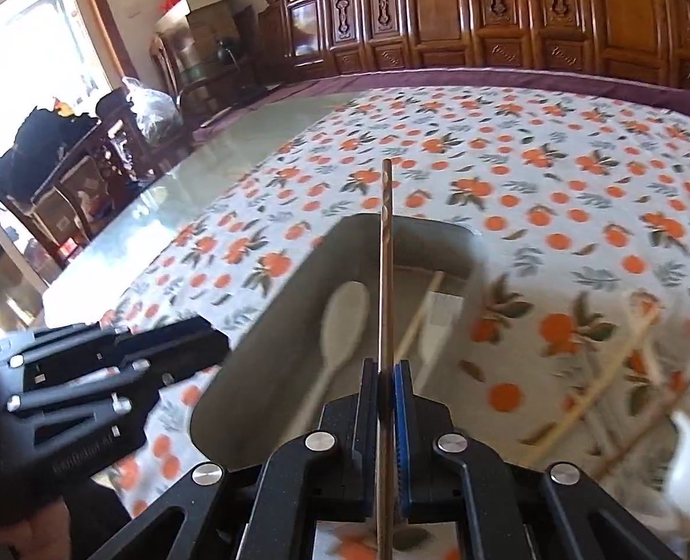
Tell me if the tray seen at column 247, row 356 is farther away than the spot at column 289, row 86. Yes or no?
No

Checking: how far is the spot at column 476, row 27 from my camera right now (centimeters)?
Approx. 100.1 cm

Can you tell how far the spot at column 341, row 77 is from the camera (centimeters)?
Approx. 143.7 cm

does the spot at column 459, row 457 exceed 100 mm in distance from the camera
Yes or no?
No

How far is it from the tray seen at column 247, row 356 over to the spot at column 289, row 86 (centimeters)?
Approx. 174.4 cm

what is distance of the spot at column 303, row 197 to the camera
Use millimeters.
Approx. 450 mm

